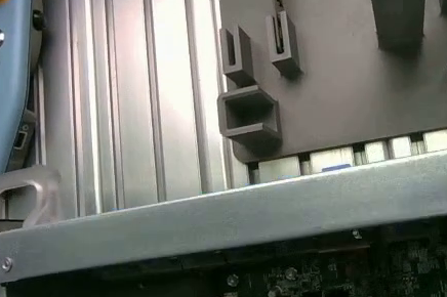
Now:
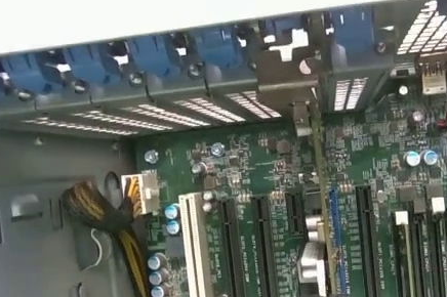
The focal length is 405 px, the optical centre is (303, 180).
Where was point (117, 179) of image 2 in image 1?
out of view
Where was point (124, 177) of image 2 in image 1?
out of view
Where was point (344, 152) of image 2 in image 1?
[411, 275]
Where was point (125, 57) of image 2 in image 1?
hidden
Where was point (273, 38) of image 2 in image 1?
hidden
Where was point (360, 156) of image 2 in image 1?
[427, 278]
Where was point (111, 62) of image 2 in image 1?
hidden
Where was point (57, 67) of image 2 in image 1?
hidden
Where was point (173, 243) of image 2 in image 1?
out of view
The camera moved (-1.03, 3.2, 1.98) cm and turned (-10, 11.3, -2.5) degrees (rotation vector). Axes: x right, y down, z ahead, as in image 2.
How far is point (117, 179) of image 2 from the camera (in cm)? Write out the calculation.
In image 1: out of view, so can't triangulate
Depth by eye: about 23.7 cm
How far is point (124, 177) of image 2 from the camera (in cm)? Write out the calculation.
In image 1: out of view, so can't triangulate
Depth by eye: about 22.6 cm
